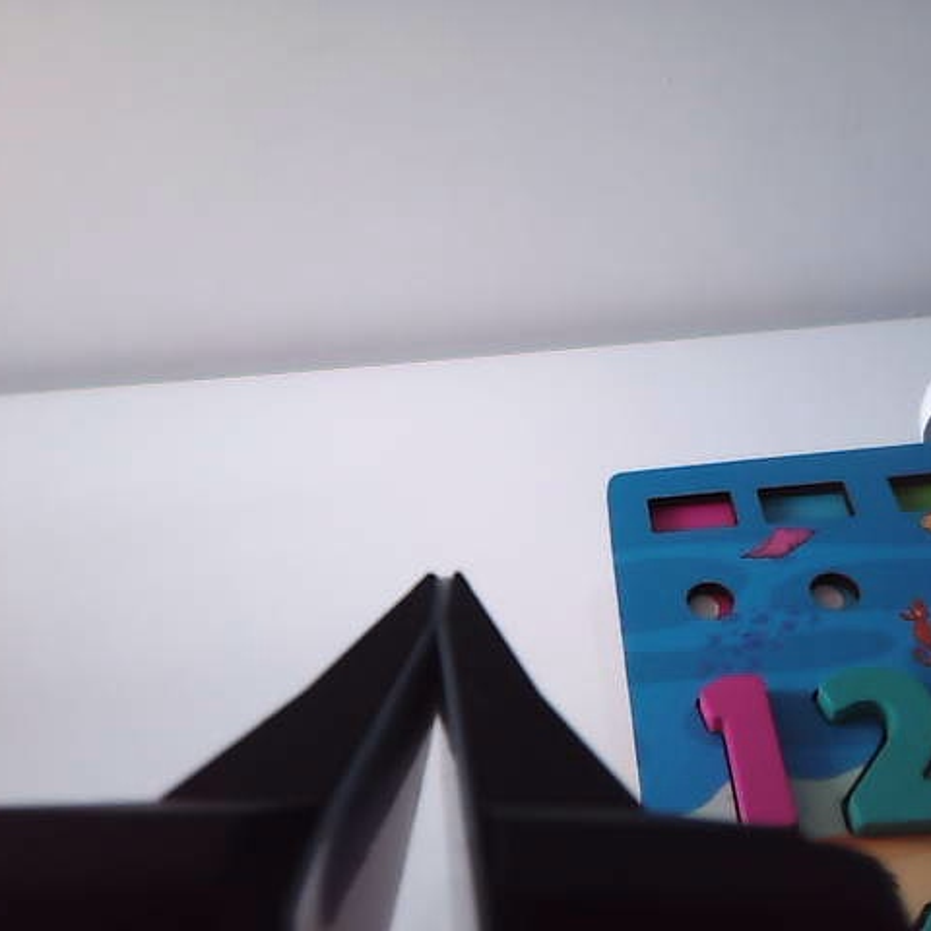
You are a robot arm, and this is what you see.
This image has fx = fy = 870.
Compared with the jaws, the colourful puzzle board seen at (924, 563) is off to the right.
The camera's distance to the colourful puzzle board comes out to 10 inches.
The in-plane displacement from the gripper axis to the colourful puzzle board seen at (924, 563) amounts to 5 inches to the right and 2 inches down.
